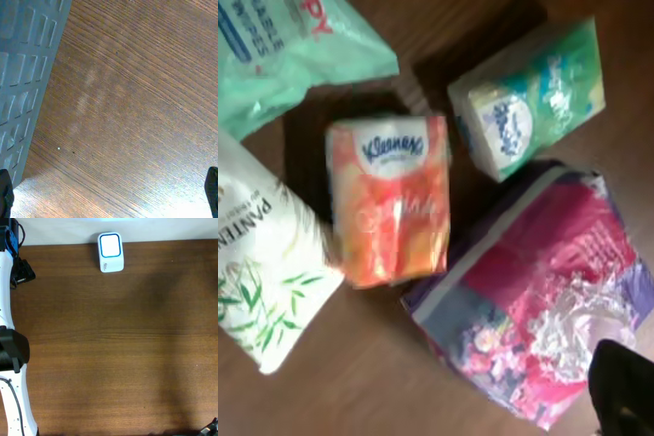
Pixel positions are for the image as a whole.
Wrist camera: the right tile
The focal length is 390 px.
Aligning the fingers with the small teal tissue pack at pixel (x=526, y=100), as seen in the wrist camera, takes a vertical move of 4.5 cm up.
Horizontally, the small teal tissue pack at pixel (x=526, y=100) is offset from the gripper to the right.
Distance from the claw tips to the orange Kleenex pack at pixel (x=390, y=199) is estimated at 9.2 cm.
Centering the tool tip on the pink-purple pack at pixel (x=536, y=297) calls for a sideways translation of 7.4 cm right.
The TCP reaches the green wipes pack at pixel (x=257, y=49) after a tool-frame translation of 4.5 cm left, 6.8 cm up and 7.2 cm forward.
